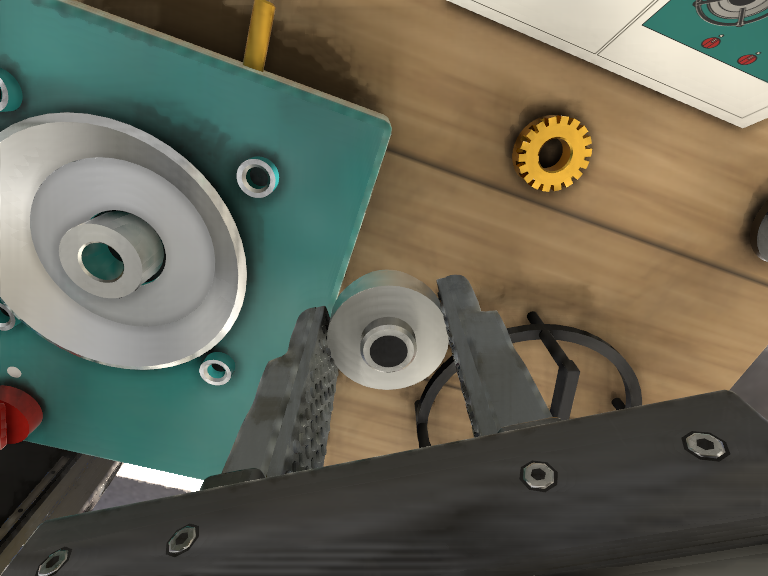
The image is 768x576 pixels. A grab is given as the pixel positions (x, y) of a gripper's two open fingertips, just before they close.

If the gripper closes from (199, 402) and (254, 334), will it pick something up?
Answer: Yes

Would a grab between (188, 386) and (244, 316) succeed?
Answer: No

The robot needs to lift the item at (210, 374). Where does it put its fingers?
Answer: [[177, 382], [266, 353]]

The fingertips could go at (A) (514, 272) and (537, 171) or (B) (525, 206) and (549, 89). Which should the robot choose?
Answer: B

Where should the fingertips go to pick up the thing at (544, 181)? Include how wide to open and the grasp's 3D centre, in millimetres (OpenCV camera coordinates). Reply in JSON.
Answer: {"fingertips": [[524, 201], [573, 98]], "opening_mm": 66, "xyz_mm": [103, -85, 266]}

